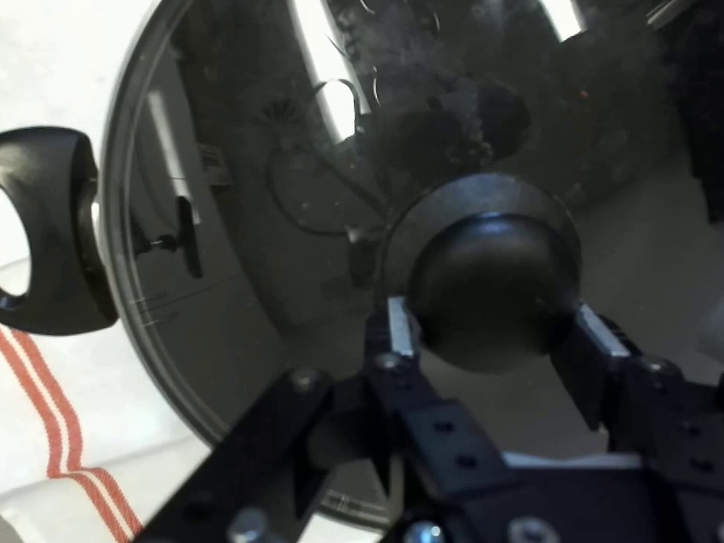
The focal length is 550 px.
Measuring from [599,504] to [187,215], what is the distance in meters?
0.159

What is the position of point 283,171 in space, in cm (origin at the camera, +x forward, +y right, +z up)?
(19.1, -2.7, 3.4)

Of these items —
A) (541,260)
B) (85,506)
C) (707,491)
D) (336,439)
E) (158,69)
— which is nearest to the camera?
(707,491)

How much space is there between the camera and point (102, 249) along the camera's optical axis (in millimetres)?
198

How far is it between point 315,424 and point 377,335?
41 mm

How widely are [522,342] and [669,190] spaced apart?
8.5 centimetres

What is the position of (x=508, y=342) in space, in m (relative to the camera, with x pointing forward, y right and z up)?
(0.153, 0.041, -0.020)

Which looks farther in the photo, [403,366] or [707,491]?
[403,366]

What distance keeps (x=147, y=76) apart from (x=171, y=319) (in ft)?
0.278

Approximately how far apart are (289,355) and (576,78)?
5.51 inches

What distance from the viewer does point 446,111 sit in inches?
7.14

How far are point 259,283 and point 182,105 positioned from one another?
0.217ft

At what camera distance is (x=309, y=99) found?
0.183 m

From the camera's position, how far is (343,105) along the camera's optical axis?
0.183 m

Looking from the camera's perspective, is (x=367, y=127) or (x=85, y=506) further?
(x=85, y=506)

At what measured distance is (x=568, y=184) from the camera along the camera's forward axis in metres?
0.187

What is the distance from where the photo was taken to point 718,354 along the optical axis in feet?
0.661

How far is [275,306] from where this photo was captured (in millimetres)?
206

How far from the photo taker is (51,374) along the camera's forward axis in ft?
1.211

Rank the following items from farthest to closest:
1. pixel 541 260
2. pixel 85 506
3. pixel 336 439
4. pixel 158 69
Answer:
pixel 85 506 > pixel 158 69 > pixel 541 260 > pixel 336 439

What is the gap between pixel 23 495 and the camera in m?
0.405

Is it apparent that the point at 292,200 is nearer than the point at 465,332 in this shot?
No

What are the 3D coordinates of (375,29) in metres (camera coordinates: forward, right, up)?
(0.177, 0.004, 0.077)
